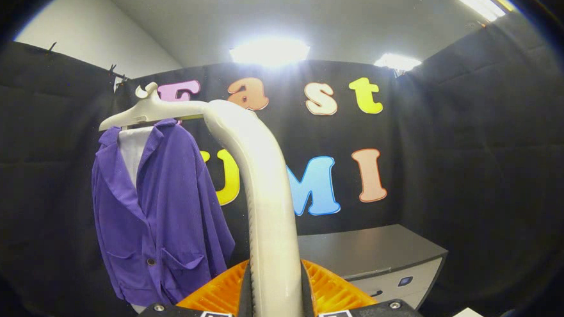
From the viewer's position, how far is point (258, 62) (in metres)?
1.110

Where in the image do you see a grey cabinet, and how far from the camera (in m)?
(372, 252), 0.465 m

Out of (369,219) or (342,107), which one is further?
(342,107)

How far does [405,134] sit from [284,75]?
776 millimetres

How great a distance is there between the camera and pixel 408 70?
999mm

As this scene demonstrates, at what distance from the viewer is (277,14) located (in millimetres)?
2177

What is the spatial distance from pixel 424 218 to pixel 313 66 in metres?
1.132

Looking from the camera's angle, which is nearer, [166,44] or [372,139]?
[372,139]

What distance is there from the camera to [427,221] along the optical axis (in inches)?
31.67

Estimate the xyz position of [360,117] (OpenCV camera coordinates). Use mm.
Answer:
(421, -258, 1064)

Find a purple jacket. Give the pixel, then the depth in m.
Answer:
(161,214), 0.409 m

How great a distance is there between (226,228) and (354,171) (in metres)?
0.711

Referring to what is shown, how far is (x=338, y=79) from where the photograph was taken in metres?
1.119

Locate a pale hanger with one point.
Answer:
(141, 111)

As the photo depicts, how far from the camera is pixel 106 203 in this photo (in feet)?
1.315

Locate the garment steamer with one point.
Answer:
(263,188)

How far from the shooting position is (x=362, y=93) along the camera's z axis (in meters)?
1.104

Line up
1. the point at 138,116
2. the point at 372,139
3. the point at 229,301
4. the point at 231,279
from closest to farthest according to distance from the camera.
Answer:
the point at 229,301
the point at 231,279
the point at 138,116
the point at 372,139

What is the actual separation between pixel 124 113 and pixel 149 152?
22.9cm

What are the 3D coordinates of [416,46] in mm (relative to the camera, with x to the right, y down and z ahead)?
(2212, -2160, 2431)

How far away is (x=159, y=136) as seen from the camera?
431 mm
